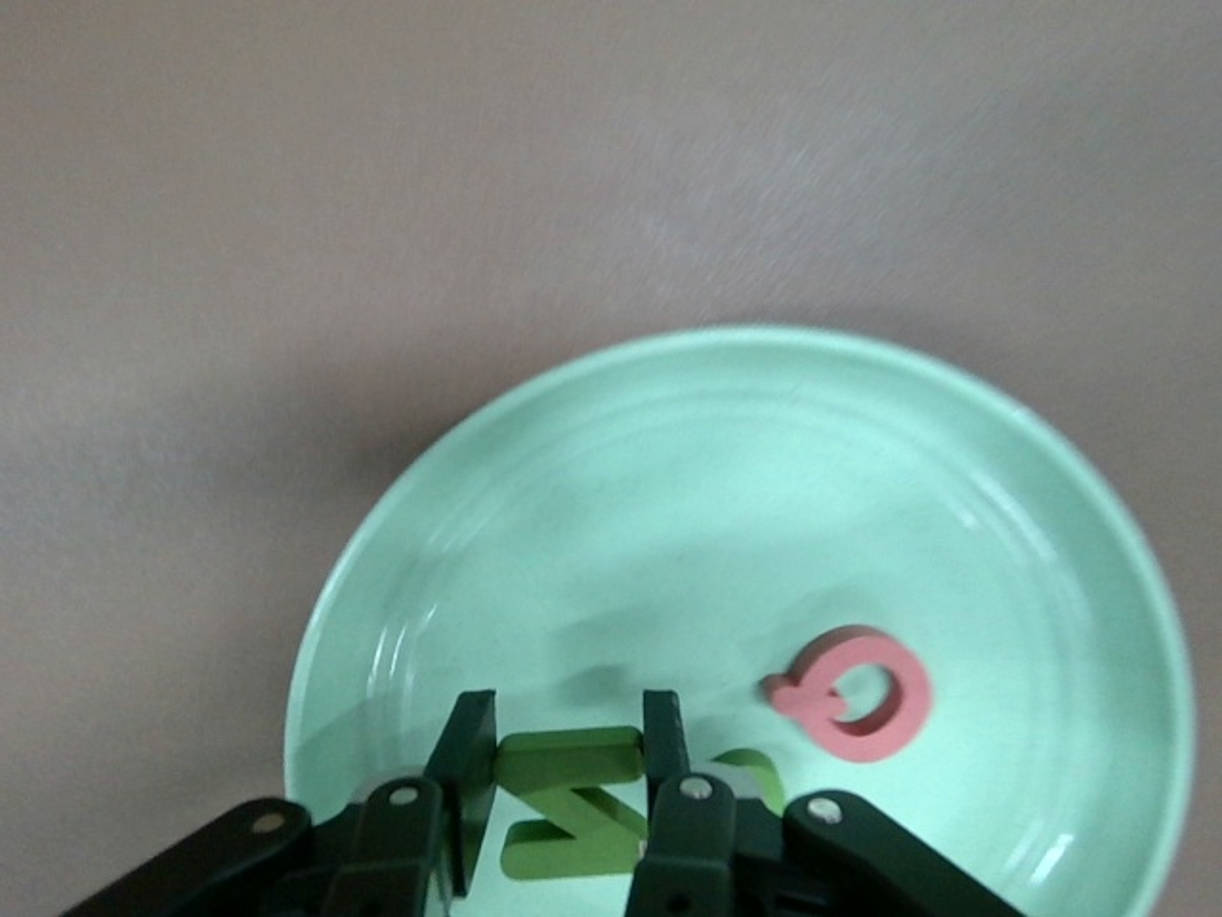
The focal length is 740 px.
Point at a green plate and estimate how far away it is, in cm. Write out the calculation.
Position in the image: (676, 507)
Edges: (351, 544), (1184, 659)
Apparent size = √((1184 - 351)² + (659 - 544)²) = 841 px
True size ≈ 18.4 cm
Depth = focal length × true size / apparent size = 740 × 18.4 / 841 = 16.2 cm
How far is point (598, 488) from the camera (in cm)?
17.1
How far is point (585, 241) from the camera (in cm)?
16.6
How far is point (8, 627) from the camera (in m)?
0.180
